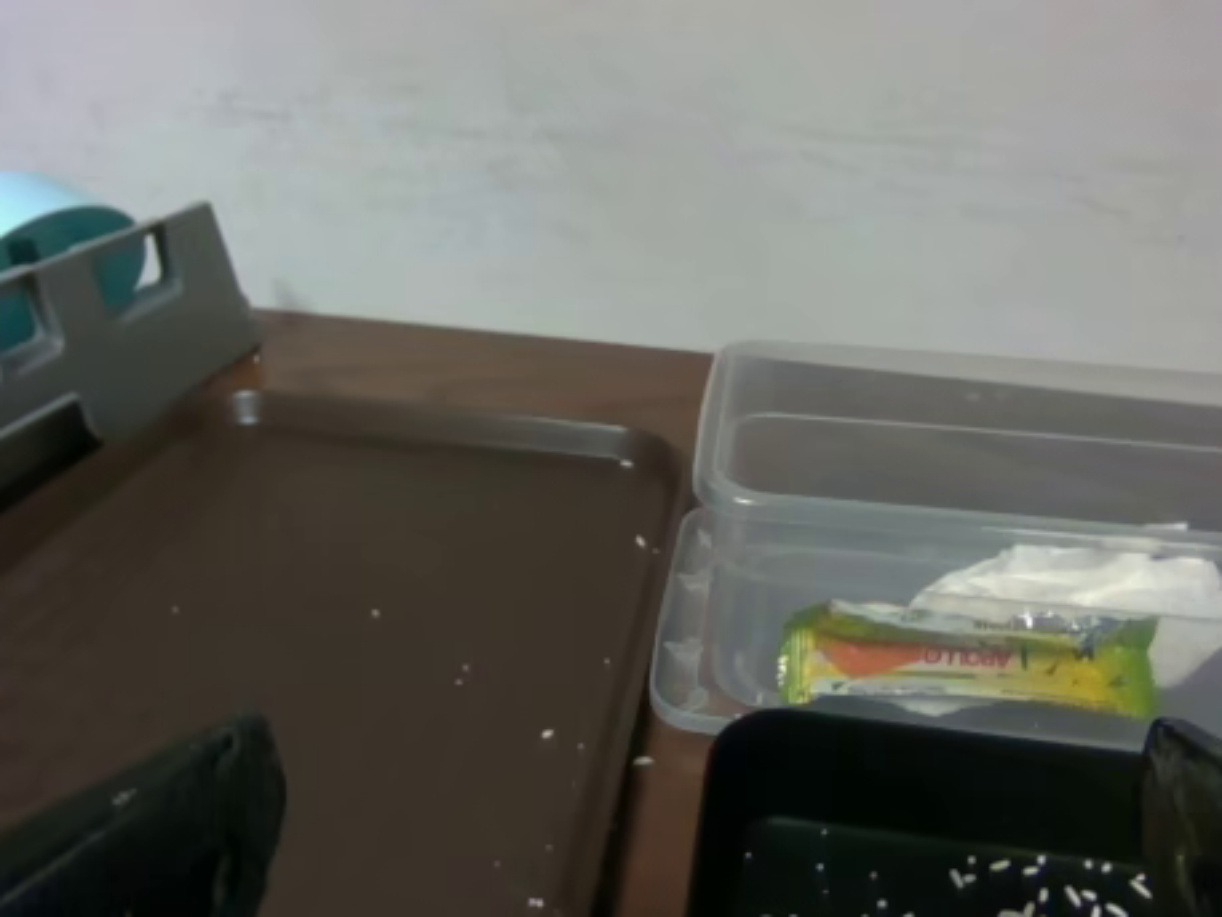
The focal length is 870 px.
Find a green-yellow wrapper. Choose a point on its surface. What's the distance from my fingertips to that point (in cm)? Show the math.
Where the fingertips would meet: at (693, 796), depth ≈ 9.5 cm
Green-yellow wrapper: at (859, 650), depth ≈ 30.9 cm
Ahead = object depth − fingertip depth = 30.9 − 9.5 = 21.4 cm
Right of the fingertips ≈ 5.9 cm
Down from the fingertips ≈ 2.7 cm
Distance = √(ahead² + right² + down²) = √(21.4² + 5.9² + 2.7²) = 22.4 cm
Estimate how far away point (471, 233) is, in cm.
60.6
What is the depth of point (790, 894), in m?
0.264
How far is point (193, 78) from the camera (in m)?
0.579
